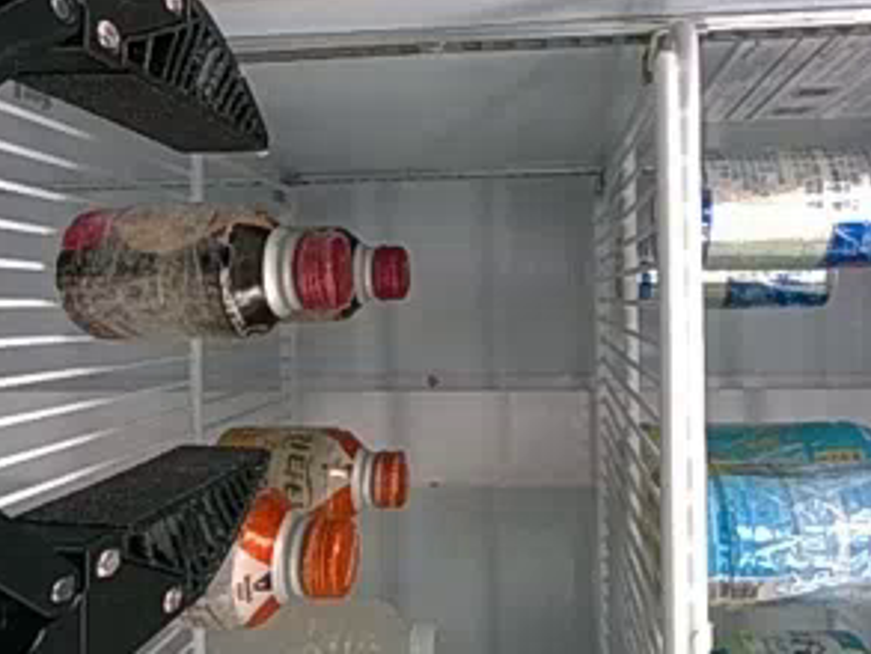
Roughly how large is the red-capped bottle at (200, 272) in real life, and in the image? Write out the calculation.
Physical size ≈ 13.2 cm
Endpoints: (57, 272), (352, 272)
Size in the image = 352 − 57 = 295 px
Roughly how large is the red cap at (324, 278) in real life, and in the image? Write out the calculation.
Physical size ≈ 3.5 cm
Endpoints: (324, 233), (324, 307)
Size in the image = 307 − 233 = 74 px
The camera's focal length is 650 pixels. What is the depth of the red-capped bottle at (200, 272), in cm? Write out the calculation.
Distance from the camera = focal length × physical size ÷ size in the image = 650 × 13.2 ÷ 295 = 29.1 cm
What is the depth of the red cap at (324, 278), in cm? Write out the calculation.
Distance from the camera = focal length × physical size ÷ size in the image = 650 × 3.5 ÷ 74 = 30.7 cm
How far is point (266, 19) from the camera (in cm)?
26.1
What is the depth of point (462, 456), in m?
0.574
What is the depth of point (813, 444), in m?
0.402
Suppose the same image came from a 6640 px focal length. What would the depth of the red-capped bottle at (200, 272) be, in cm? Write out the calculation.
Distance from the camera = focal length × physical size ÷ size in the image = 6640 × 13.2 ÷ 295 = 297.1 cm
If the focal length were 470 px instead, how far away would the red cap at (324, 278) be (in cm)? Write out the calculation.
Distance from the camera = focal length × physical size ÷ size in the image = 470 × 3.5 ÷ 74 = 22.2 cm
